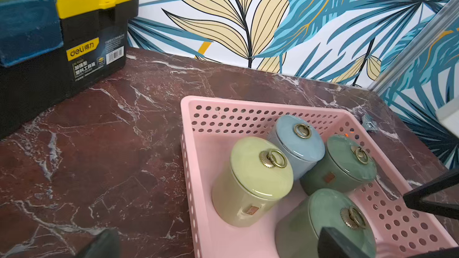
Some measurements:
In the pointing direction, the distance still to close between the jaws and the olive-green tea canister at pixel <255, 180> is eleven centimetres.
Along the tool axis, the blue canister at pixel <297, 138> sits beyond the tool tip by nineteen centimetres.
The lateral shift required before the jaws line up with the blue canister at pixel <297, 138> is eleven centimetres to the right.
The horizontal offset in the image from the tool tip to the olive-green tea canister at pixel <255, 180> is four centimetres to the right.
